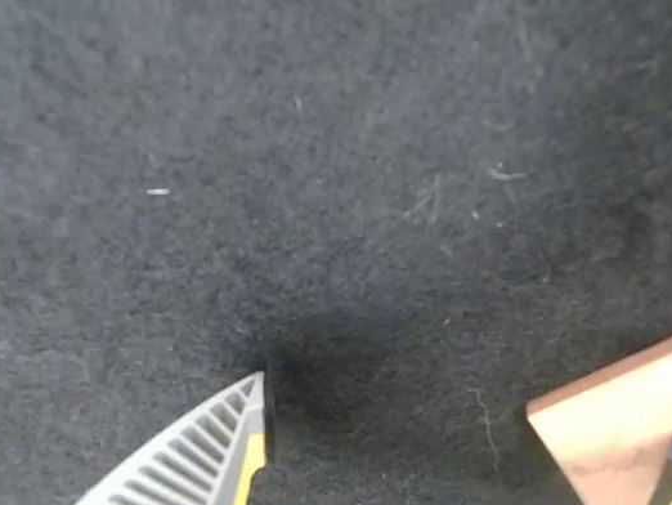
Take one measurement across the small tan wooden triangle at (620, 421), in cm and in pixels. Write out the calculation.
Actual size ~ 2.7 cm
Edges: (549, 391), (671, 444)
Size in the image = sqrt((671 - 549)**2 + (444 - 391)**2) = 133 px
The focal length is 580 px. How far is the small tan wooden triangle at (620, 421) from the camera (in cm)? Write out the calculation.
Depth = focal length * actual size / size in the image = 580 * 2.7 / 133 = 11.8 cm
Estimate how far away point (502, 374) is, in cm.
11.4
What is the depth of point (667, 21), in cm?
8.0
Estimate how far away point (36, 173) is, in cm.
9.4
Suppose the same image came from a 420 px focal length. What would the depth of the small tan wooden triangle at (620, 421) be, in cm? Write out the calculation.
Depth = focal length * actual size / size in the image = 420 * 2.7 / 133 = 8.5 cm
